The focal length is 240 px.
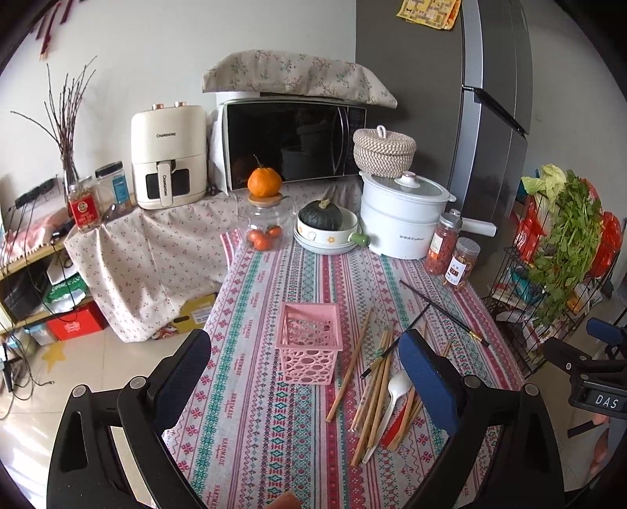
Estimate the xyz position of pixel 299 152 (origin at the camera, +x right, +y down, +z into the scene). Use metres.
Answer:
(-0.021, -0.333, 0.665)

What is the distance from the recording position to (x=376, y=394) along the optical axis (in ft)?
0.98

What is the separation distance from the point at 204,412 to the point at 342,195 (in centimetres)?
80.4

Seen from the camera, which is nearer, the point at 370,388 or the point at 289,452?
the point at 289,452

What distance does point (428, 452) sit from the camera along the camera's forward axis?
8.49 inches

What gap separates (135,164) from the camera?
51.1 centimetres

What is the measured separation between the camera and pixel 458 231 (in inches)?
18.52

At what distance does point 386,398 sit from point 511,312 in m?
0.51

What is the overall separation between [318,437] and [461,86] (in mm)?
943

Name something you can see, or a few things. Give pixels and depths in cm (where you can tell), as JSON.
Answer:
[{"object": "white plastic spoon", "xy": [394, 399], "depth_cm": 29.1}, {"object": "pink perforated basket", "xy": [310, 343]}, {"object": "microwave", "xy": [294, 141], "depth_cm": 63.4}]

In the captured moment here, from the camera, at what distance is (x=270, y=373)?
33.5cm

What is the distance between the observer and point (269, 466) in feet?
0.70

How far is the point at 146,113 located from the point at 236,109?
0.26m

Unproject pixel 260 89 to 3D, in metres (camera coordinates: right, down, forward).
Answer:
(-0.111, -0.426, 0.467)

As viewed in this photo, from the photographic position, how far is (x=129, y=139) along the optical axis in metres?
0.61

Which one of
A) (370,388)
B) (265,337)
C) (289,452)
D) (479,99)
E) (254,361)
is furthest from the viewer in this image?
(479,99)

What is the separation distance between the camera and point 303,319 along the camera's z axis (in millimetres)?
336

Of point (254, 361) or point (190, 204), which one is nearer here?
point (254, 361)
